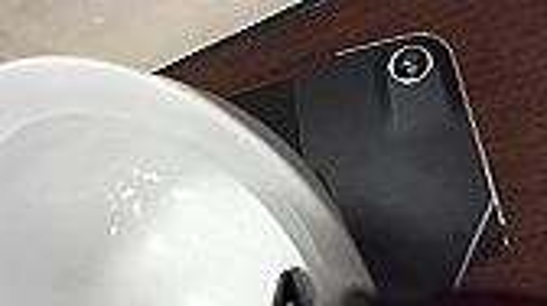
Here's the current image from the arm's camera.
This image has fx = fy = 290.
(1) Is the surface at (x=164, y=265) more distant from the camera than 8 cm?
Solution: yes
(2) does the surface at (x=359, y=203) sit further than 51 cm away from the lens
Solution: no
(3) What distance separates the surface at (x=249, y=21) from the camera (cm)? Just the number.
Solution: 75.6
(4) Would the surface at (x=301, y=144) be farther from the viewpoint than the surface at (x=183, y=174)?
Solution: yes
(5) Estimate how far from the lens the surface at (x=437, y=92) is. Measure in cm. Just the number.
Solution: 39.1
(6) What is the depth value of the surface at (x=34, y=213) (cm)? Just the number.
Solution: 16.4
